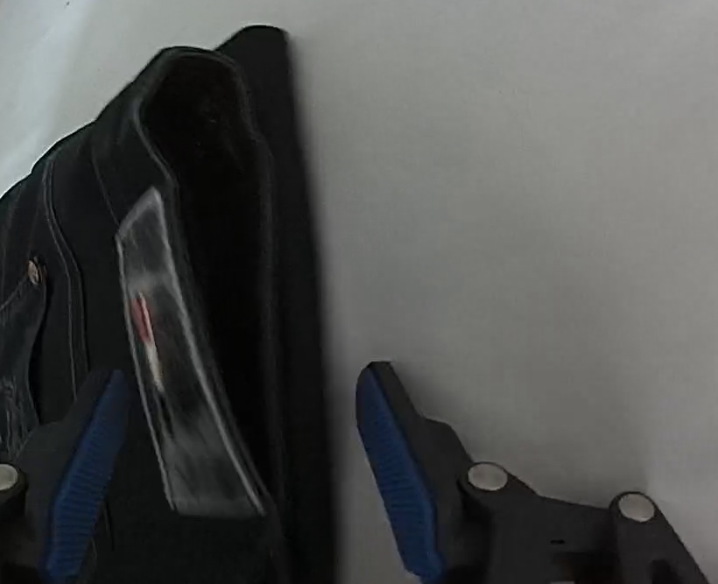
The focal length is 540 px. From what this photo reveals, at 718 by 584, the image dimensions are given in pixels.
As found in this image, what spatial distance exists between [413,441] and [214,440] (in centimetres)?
4.9

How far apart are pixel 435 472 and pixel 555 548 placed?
23 millimetres

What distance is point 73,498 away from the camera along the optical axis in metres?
0.072

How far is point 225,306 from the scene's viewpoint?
12.4cm

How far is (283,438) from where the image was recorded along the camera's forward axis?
115 mm

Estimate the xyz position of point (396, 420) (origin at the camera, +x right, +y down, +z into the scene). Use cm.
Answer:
(0.7, 2.2, 9.3)

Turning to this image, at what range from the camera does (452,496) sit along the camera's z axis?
0.247 feet

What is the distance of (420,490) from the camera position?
77mm

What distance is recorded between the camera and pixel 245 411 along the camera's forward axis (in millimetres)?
117

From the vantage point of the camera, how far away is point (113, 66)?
251 millimetres

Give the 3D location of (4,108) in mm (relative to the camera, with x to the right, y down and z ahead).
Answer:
(-356, -185, 439)

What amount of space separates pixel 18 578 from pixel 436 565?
55 mm

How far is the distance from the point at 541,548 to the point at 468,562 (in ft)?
0.033

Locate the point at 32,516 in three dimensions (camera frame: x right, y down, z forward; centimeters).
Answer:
(-4.5, 3.5, 6.3)

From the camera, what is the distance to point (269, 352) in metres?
0.119

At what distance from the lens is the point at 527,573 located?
0.058 meters
